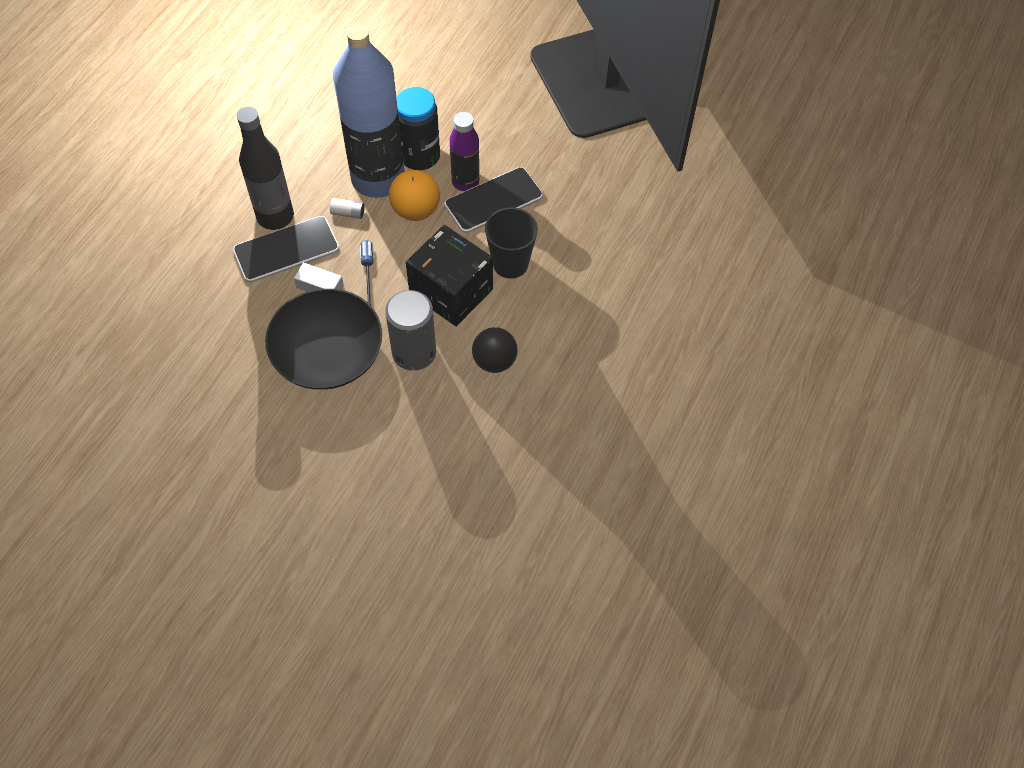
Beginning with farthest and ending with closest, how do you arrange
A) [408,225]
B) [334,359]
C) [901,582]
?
[408,225] > [334,359] > [901,582]

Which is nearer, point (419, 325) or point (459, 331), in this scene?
point (419, 325)

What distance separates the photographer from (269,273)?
174.7 cm

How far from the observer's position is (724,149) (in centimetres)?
188.7

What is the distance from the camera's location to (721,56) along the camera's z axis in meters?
1.989

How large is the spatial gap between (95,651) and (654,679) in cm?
72.2

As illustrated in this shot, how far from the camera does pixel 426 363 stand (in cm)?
166.5

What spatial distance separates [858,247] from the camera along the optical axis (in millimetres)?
1794

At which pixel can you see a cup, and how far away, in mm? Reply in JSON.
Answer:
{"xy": [511, 235], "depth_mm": 1753}

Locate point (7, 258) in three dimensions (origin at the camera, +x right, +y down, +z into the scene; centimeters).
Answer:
(-78.3, -19.5, 176.3)

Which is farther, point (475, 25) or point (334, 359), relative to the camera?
point (475, 25)

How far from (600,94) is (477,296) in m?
0.467

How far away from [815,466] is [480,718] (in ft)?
1.926

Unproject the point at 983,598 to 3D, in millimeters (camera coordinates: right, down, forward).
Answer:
(630, 287, 1518)

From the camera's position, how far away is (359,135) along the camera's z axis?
1.701 metres

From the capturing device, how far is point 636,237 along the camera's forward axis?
179.8 centimetres

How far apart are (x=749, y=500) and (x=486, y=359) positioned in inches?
16.52

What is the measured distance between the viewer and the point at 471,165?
1.785m

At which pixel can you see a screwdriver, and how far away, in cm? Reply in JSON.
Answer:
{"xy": [367, 261], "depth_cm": 174.8}
